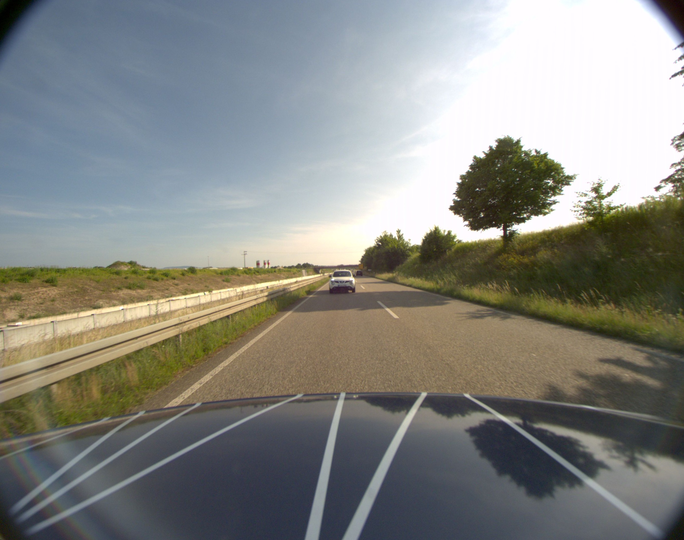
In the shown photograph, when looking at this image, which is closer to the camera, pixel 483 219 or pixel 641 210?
pixel 641 210

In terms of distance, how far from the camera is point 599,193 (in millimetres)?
11049

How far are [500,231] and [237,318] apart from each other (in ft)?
63.0

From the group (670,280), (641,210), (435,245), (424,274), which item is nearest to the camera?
(670,280)

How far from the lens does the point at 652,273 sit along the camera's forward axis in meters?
7.83

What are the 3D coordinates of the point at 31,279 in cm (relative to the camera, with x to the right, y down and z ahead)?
(-4689, 96, 3613)

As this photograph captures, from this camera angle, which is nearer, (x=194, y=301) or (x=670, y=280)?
(x=670, y=280)

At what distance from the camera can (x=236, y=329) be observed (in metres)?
6.59

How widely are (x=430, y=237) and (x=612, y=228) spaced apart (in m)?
20.9

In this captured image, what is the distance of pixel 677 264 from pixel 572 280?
2733 mm

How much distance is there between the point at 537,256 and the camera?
1394 cm

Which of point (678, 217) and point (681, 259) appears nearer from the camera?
point (681, 259)

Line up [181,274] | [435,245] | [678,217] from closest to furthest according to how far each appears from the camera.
[678,217] < [435,245] < [181,274]

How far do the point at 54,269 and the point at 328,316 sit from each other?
196 ft

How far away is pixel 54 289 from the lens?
121 feet

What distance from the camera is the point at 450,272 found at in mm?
22384

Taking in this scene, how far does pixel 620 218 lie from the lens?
1136cm

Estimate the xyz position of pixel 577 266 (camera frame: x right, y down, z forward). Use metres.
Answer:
(9.74, -0.24, 10.00)

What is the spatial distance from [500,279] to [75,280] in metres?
62.6

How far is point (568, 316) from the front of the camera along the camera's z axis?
672cm

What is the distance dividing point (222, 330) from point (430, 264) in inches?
1082

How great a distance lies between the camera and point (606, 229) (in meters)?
11.4

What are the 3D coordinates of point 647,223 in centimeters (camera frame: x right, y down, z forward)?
(1266, -206, 1001)
